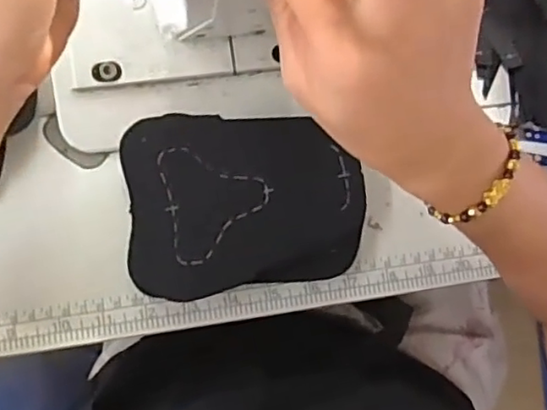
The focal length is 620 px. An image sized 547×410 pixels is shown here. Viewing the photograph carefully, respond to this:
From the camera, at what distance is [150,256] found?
37.9 cm

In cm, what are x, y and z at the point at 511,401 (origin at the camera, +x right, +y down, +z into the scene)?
(24.8, 20.5, 63.7)

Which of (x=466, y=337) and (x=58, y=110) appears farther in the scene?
(x=466, y=337)

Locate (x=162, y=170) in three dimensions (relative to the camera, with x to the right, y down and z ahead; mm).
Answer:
(-66, -21, 374)

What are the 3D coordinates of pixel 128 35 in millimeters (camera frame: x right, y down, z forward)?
(-88, -104, 386)

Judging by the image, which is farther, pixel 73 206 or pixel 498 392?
pixel 498 392

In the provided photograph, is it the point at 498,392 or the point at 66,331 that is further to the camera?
the point at 498,392

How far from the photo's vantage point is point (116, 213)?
1.263 ft

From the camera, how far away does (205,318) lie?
0.394 metres

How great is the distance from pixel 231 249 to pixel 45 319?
0.397 feet

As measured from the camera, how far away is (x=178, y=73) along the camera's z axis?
1.278 feet

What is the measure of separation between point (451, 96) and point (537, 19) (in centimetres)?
20.3

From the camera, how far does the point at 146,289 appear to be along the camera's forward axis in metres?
0.380

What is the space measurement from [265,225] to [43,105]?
157 millimetres

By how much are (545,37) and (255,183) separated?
217 mm

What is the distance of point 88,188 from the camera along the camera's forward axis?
1.273 feet

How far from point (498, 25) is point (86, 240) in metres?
0.299

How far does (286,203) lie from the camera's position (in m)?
0.382

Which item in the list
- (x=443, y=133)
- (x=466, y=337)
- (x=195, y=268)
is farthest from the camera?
(x=466, y=337)

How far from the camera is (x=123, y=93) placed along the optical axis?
0.394 m

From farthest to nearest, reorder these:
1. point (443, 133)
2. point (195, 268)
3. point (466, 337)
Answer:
point (466, 337) > point (195, 268) > point (443, 133)

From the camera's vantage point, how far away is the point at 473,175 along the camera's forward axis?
10.68 inches

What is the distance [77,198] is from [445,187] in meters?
0.229
